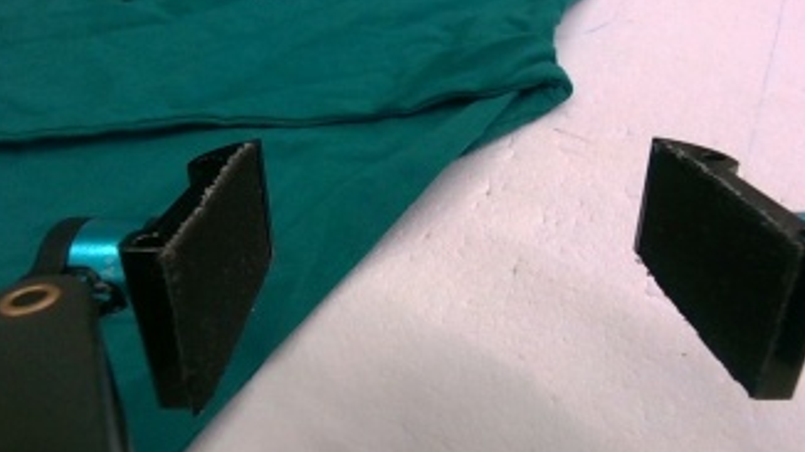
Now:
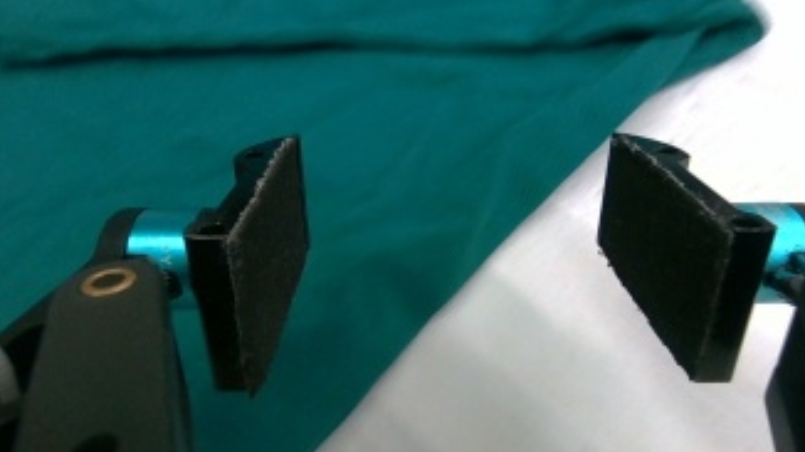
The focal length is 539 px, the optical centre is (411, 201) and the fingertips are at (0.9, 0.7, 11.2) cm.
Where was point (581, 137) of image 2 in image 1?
[400, 191]
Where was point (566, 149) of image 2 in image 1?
[387, 203]
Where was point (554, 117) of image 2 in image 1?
[377, 176]
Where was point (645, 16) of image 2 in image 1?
[469, 83]
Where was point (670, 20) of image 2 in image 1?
[489, 85]
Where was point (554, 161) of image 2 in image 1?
[374, 214]
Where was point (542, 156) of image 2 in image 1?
[363, 211]
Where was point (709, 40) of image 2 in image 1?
[522, 100]
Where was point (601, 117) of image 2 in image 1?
[418, 173]
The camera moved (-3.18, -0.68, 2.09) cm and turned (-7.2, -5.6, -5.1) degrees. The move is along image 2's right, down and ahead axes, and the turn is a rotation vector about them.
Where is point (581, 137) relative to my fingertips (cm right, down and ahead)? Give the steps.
Same point in image 1: (400, 191)
Lens distortion: small
With the camera's turn undone = (400, 191) rotated by (7.2, 5.6, 5.1) degrees = (457, 124)
Shift in x = 457 − 581 = -124 px
Pixels from centre = 457 − 411 = 46 px
Depth = (focal length × move right − pixels from centre × move ahead) / shift = (539 × (-3.18) − 46 × 2.09) / (-124) = (-1714.02 − 96.14) / (-124) = -1810.16 / (-124) = 14.6 cm
Right of the camera = (x − centre x) × depth / focal length = (581 − 411) × 14.6 / 539 = 4.6 cm
Down from the camera = (y − centre y) × depth / focal length = (137 − 201) × 14.6 / 539 = -1.7 cm
Offset = (right, down, depth) − fingertips = (4.6, -1.7, 14.6) − (0.9, 0.7, 11.2) = (3.7, -2.4, 3.4) cm
Between the fingers? no
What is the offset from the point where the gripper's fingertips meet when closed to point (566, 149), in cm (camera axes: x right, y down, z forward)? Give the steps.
Same point in image 1: (387, 203)
Lens distortion: small
With the camera's turn undone = (387, 203) rotated by (7.2, 5.6, 5.1) degrees = (443, 135)
Shift in x = 443 − 566 = -123 px
Pixels from centre = 443 − 411 = 32 px
Depth = (focal length × move right − pixels from centre × move ahead) / shift = (539 × (-3.18) − 32 × 2.09) / (-123) = (-1714.02 − 66.88) / (-123) = -1780.9 / (-123) = 14.5 cm
Right of the camera = (x − centre x) × depth / focal length = (566 − 411) × 14.5 / 539 = 4.2 cm
Down from the camera = (y − centre y) × depth / focal length = (149 − 201) × 14.5 / 539 = -1.4 cm
Offset = (right, down, depth) − fingertips = (4.2, -1.4, 14.5) − (0.9, 0.7, 11.2) = (3.3, -2.1, 3.3) cm
Between the fingers? no
